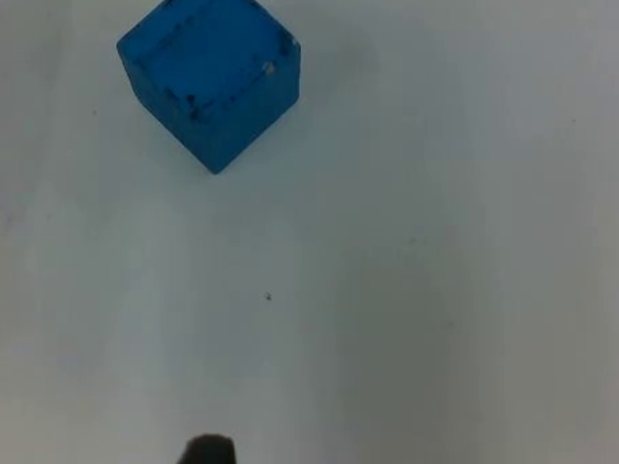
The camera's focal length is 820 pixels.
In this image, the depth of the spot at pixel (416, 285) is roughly 334 millimetres.
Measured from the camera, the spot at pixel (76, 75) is 358 millimetres away.
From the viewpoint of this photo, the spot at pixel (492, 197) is 345 millimetres away.
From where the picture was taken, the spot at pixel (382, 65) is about 362 millimetres away.
